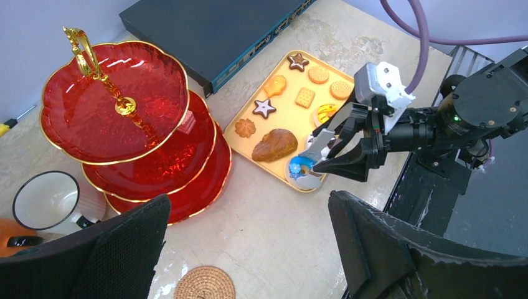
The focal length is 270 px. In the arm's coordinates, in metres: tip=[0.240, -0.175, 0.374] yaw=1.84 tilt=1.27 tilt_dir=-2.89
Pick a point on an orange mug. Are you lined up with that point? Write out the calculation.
Orange mug: at (18, 238)
Spot straight below the gripper: (250, 251)
Gap right in the image ~ -0.339 m
Gap up in the image ~ 0.008 m
Image right, in the arm's axes = (cos(yaw), sin(yaw)) = (cos(1.84), sin(1.84)) = (-0.266, 0.964)
Image up, in the arm's axes = (-sin(yaw), cos(yaw)) = (-0.964, -0.266)
Move = gap right * image right + gap up * image up = -0.339 * (-0.266, 0.964) + 0.008 * (-0.964, -0.266) = (0.082, -0.329) m
Goal = tip + move = (0.240, -0.175) + (0.082, -0.329) = (0.322, -0.504) m
Length of the move = sqrt(0.082**2 + (-0.329)**2) = 0.339 m
Lined up (within 0.02 m)? 0.339 >= 0.02, so no
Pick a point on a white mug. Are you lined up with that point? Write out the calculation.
White mug: at (59, 205)
Spot straight below the gripper: (250, 251)
Gap right in the image ~ -0.300 m
Gap up in the image ~ 0.057 m
Image right, in the arm's axes = (cos(yaw), sin(yaw)) = (cos(1.84), sin(1.84)) = (-0.266, 0.964)
Image up, in the arm's axes = (-sin(yaw), cos(yaw)) = (-0.964, -0.266)
Move = gap right * image right + gap up * image up = -0.300 * (-0.266, 0.964) + 0.057 * (-0.964, -0.266) = (0.025, -0.304) m
Goal = tip + move = (0.240, -0.175) + (0.025, -0.304) = (0.265, -0.479) m
Length of the move = sqrt(0.025**2 + (-0.304)**2) = 0.305 m
Lined up (within 0.02 m)? 0.305 >= 0.02, so no
